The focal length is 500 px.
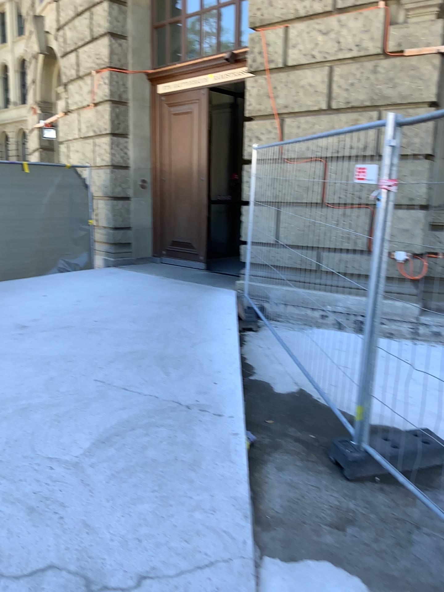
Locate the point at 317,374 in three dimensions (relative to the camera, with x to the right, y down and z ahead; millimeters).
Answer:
(832, 712, 4387)

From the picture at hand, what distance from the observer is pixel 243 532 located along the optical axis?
2244 mm

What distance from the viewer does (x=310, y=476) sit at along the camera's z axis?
9.30 ft

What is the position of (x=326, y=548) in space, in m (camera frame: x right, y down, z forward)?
(0.47, 1.15, 2.25)

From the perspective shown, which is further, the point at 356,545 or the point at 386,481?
the point at 386,481

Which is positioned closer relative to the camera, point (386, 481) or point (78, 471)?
point (78, 471)

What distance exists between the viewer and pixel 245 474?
269cm

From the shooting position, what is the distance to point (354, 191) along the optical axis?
294 centimetres

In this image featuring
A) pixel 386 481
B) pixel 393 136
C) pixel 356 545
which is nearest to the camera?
pixel 356 545

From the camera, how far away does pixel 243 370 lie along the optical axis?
4.55 metres

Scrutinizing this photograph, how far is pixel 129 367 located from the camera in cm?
402

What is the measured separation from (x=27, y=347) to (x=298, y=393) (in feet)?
7.92

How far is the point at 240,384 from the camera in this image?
4.12 m

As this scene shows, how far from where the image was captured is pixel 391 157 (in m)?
2.59

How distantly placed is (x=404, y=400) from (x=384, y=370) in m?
0.60

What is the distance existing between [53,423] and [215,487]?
1.18 m

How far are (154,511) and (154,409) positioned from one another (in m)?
1.03

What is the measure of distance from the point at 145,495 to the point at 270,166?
129 inches

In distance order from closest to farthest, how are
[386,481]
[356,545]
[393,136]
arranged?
[356,545] < [393,136] < [386,481]

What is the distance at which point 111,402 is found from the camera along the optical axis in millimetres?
3412

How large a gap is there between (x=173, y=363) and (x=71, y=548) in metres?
2.12

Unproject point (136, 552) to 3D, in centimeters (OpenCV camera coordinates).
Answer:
(-36, 109, 209)
